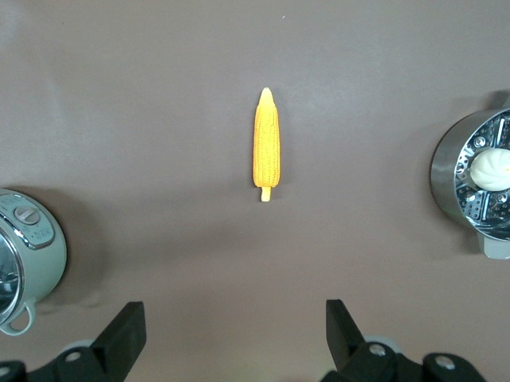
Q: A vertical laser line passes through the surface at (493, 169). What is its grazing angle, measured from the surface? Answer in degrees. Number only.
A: 65
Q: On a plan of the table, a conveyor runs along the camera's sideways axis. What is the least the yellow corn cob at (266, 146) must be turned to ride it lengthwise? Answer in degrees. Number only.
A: 90
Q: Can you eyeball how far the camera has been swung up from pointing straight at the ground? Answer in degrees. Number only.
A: 10
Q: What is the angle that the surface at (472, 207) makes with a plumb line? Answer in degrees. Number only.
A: 89
